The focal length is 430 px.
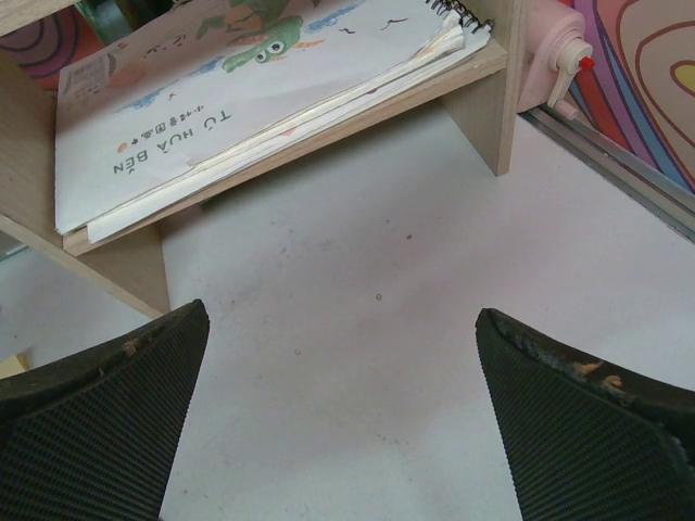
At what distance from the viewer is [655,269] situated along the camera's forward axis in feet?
1.008

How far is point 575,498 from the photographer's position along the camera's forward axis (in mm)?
87

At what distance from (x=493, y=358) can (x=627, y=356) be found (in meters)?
0.208

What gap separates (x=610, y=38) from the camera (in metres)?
0.357

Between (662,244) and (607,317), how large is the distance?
0.243 feet

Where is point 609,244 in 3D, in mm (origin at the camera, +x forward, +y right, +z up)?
(323, 200, 15)

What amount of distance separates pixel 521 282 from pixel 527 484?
0.235 metres

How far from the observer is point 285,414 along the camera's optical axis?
0.317 meters

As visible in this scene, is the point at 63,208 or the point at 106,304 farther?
the point at 106,304

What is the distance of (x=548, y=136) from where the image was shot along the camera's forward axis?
1.279 ft

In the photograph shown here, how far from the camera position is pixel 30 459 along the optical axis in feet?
0.220

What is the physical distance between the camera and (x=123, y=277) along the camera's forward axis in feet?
1.082

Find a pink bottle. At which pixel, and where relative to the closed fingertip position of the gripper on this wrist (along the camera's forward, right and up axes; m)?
(548, 55), offset (0.216, 0.175, 0.197)

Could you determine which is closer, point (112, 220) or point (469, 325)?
point (112, 220)

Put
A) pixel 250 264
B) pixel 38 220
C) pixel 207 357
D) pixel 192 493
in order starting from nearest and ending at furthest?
pixel 38 220, pixel 192 493, pixel 207 357, pixel 250 264

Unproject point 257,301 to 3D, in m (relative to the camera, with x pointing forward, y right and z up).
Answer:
(0.368, -0.076, -0.031)

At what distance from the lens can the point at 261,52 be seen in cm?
29.6

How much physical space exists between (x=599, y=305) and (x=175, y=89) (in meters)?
0.338

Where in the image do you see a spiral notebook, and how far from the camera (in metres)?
(251,98), 0.277 metres
